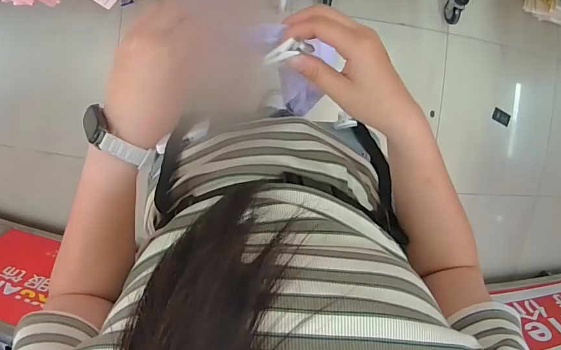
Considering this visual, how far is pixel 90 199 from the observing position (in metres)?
0.308

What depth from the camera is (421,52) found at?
139.6 centimetres

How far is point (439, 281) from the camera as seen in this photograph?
1.216ft

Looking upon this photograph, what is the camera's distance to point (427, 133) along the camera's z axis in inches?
13.44

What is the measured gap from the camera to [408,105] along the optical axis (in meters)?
0.329

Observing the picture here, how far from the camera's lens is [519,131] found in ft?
4.920
